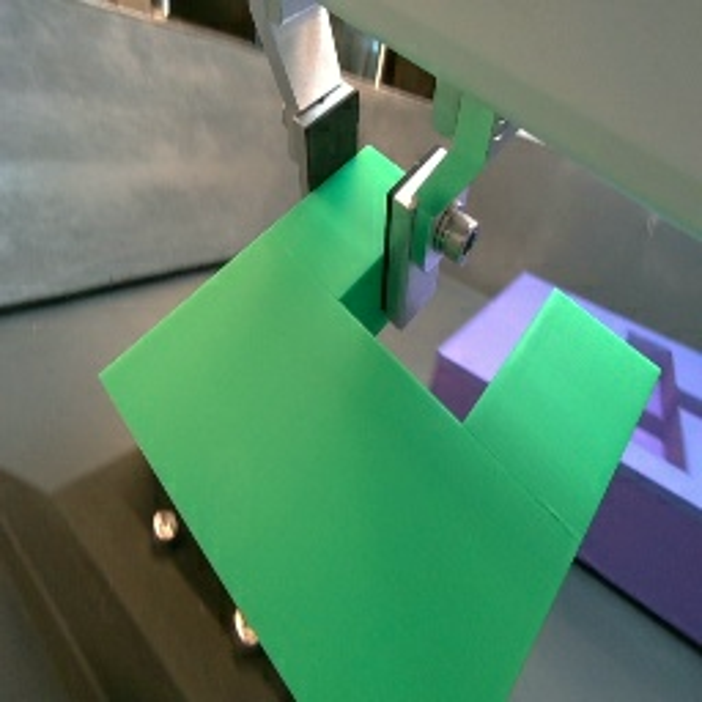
The depth of point [404, 385] is 107 mm.
Between point [621, 286] and point [176, 615], the one more in the foreground is point [176, 615].
Relative to the camera, point [352, 267] sits at a depth of 124 mm.
The camera sees point [536, 272] at a depth of 507 mm.
